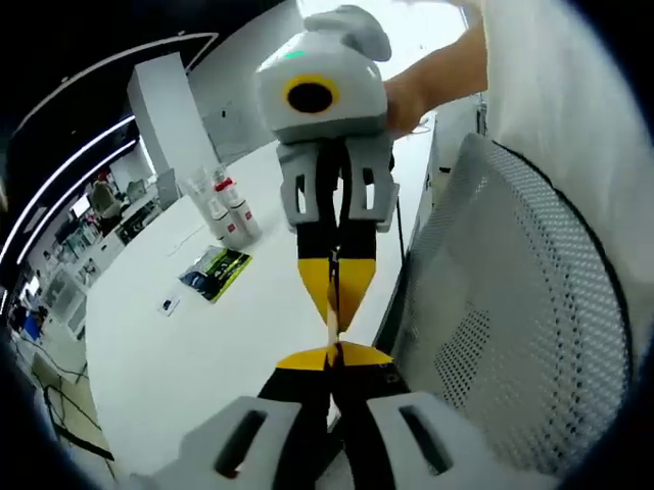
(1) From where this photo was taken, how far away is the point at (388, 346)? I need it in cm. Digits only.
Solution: 21.7
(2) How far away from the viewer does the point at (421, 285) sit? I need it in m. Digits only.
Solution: 0.232
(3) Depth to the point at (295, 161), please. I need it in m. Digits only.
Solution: 0.137
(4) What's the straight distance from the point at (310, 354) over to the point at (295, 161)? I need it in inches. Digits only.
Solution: 4.6
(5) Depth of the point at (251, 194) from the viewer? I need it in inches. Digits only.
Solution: 25.1
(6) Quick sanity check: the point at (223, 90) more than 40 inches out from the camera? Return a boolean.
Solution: true
